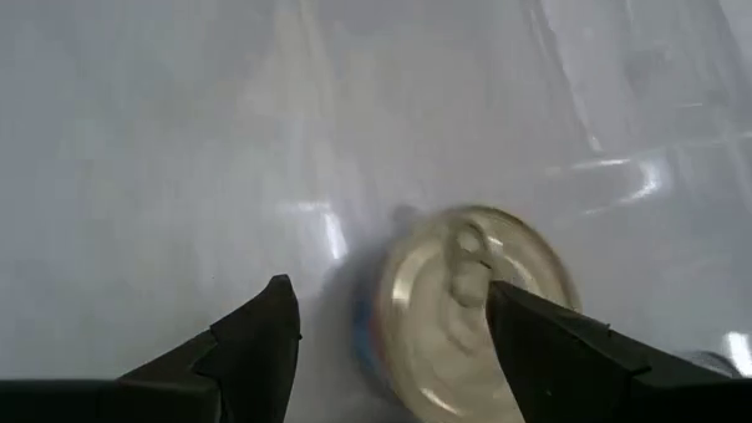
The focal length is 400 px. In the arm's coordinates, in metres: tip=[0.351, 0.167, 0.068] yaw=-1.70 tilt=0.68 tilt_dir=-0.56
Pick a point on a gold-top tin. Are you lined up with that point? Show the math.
Gold-top tin: pixel (472, 325)
Going straight down, the gripper lands at: (332, 308)
Error right in the picture ≈ 0.039 m
Error up in the picture ≈ -0.008 m
Picture right, in the arm's axes = (cos(yaw), sin(yaw)) = (cos(-1.70), sin(-1.70)) = (-0.129, -0.992)
Picture up, in the arm's axes = (-sin(yaw), cos(yaw)) = (0.992, -0.129)
Move = error right * picture right + error up * picture up = 0.039 * (-0.129, -0.992) + (-0.008) * (0.992, -0.129) = (-0.013, -0.038) m
Goal = tip + move = (0.351, 0.167) + (-0.013, -0.038) = (0.338, 0.129) m
Distance to move = sqrt((-0.013)^2 + (-0.038)^2) = 0.040 m
Lined up (within 0.02 m)? 0.040 >= 0.02, so no
